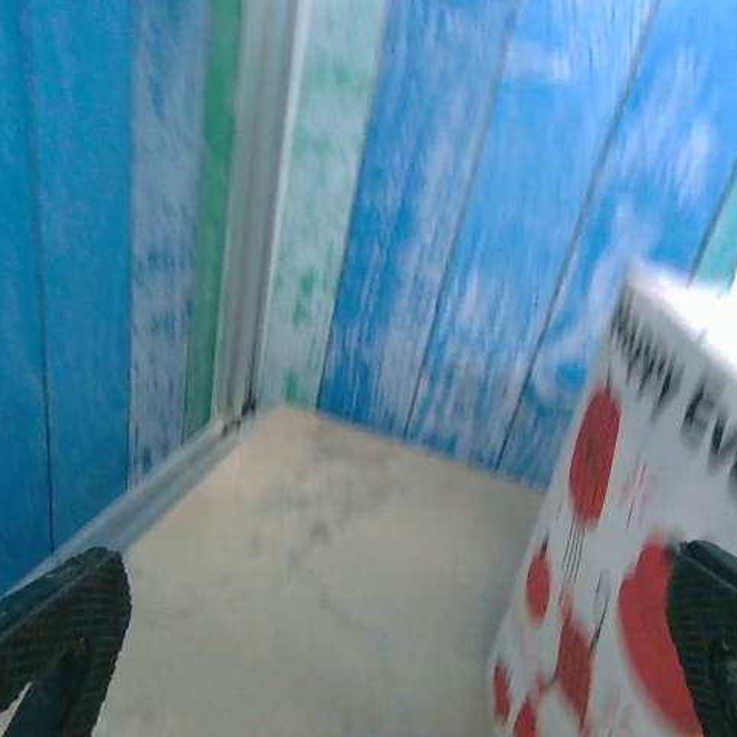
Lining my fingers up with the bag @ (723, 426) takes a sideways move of 9 cm to the right.
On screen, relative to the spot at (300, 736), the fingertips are higher.
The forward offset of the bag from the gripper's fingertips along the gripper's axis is 7 cm.
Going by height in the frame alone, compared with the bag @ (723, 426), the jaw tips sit lower.
